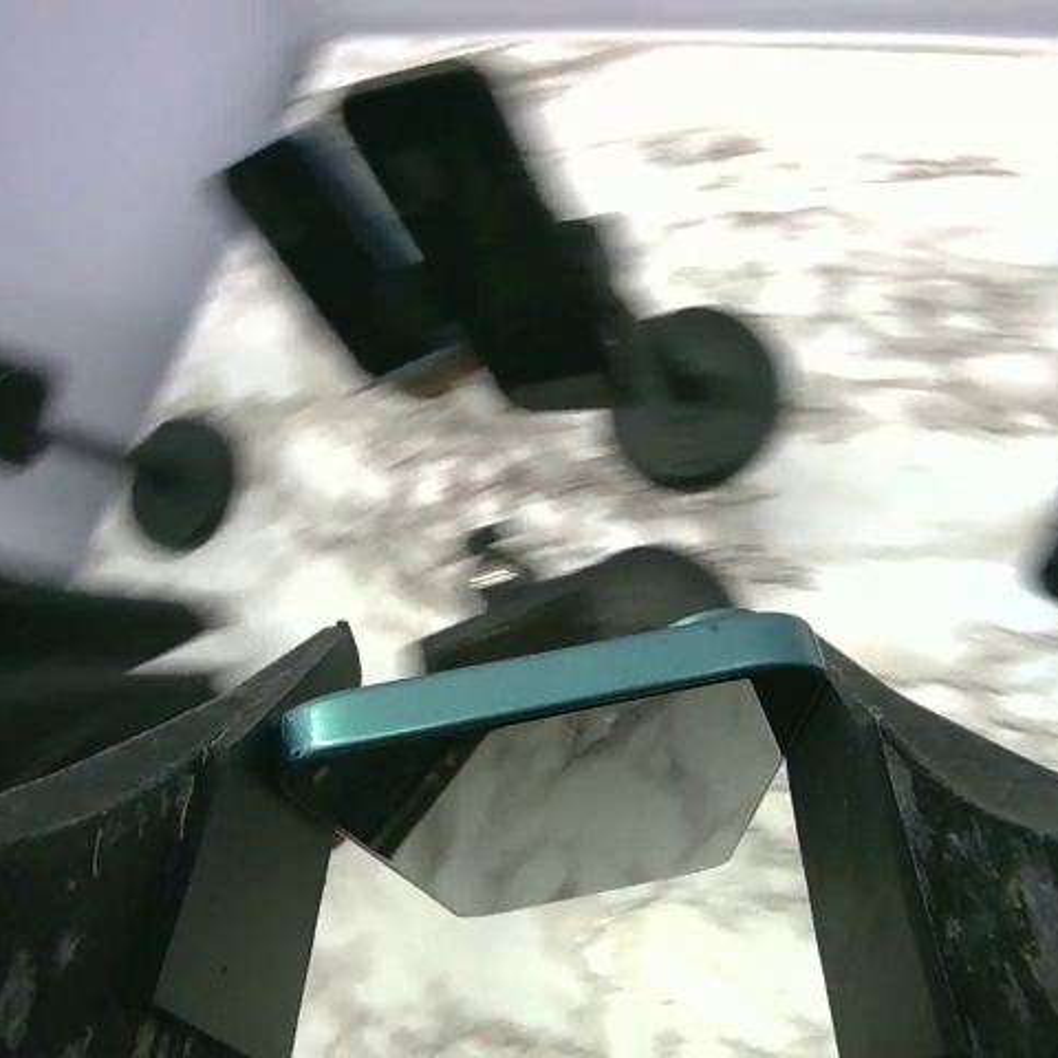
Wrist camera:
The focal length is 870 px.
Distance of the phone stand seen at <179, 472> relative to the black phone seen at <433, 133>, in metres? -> 0.464
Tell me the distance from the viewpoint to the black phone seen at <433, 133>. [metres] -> 0.267
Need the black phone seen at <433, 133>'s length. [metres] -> 0.142
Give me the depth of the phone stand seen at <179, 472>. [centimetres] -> 64.2
